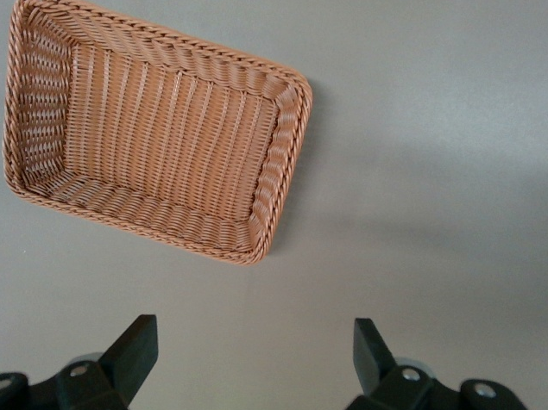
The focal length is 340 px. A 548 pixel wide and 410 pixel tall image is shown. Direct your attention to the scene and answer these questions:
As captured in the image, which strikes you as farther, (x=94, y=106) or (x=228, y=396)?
(x=228, y=396)

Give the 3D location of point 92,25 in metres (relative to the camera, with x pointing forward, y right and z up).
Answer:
(0.387, -0.209, 0.207)

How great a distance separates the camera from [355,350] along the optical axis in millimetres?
145

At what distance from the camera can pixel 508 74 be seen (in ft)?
1.362

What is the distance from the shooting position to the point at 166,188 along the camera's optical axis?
0.474 metres

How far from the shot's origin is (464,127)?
433 mm

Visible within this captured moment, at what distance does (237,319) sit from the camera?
521 mm

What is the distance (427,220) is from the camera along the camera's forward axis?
46.7 cm

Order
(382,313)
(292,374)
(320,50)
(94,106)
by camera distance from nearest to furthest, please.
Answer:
1. (320,50)
2. (94,106)
3. (382,313)
4. (292,374)

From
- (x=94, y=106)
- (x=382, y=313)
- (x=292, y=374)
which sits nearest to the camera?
(x=94, y=106)

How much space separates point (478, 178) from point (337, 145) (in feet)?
0.648

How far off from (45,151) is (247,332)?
1.271 ft

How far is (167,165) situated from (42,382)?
0.379 meters

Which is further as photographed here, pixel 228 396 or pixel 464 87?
pixel 228 396

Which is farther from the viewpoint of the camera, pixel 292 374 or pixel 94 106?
pixel 292 374

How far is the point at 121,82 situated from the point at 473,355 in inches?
25.82

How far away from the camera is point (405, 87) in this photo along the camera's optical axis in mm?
425

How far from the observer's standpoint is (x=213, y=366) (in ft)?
1.791

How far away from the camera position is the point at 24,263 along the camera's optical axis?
20.25 inches

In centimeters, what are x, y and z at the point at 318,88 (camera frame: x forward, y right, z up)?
(43.0, 5.7, 15.0)

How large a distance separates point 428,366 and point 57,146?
0.645 meters

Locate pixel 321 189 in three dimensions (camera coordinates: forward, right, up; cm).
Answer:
(46.3, 6.6, 2.2)

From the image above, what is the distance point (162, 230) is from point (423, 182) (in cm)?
35.6
